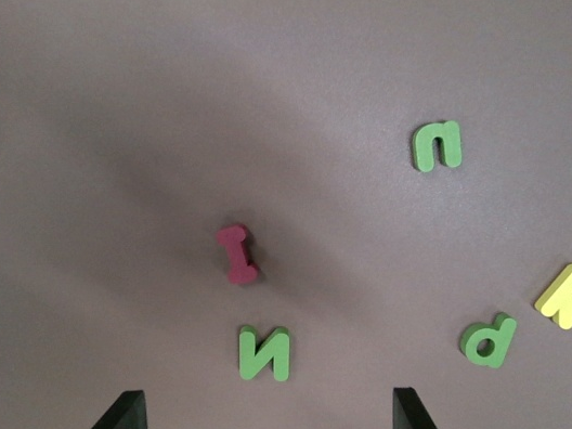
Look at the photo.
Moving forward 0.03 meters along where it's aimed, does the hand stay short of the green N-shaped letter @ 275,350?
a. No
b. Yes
b

